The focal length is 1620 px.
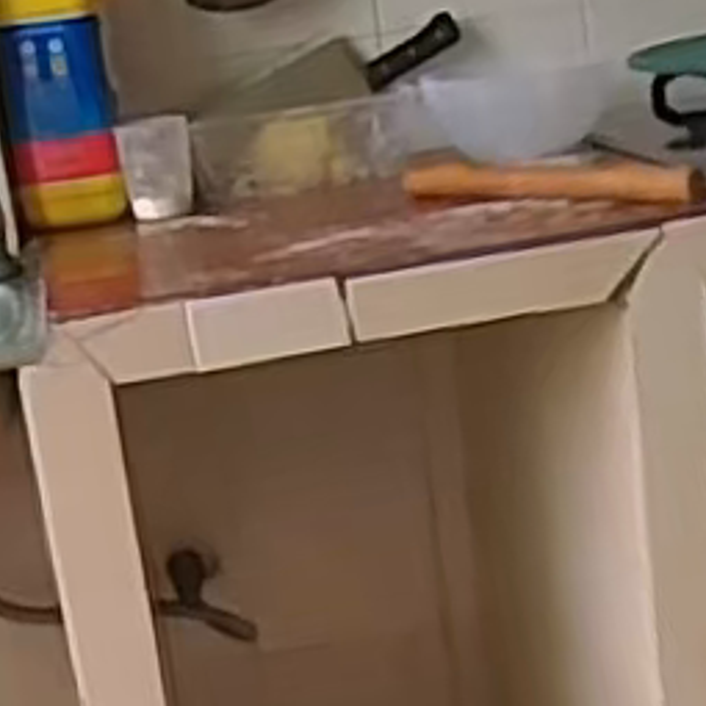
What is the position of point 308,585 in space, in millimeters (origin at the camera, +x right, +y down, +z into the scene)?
(-47, 246, 1700)

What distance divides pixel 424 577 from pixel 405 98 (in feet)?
1.753

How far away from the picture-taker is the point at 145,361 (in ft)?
3.448

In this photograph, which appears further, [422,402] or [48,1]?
[422,402]

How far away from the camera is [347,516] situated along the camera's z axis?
1.675m

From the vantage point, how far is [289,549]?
1679mm

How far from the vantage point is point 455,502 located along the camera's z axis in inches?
66.84

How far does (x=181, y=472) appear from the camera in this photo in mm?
1627

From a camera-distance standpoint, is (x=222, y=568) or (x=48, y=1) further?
(x=222, y=568)

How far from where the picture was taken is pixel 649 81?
1426 millimetres

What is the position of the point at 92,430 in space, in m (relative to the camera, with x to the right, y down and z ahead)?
(-0.169, 0.051, 1.046)

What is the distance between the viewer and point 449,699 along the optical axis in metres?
1.755

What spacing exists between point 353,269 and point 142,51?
50.6cm

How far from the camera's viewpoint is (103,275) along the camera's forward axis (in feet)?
4.482

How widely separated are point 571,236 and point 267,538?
26.16 inches

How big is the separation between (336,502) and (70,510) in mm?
644

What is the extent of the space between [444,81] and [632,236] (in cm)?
43.1

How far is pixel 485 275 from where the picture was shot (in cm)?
109.1

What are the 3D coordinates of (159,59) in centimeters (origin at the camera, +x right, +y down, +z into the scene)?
(-18.3, -27.6, 152.3)

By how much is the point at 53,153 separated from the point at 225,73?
0.234m
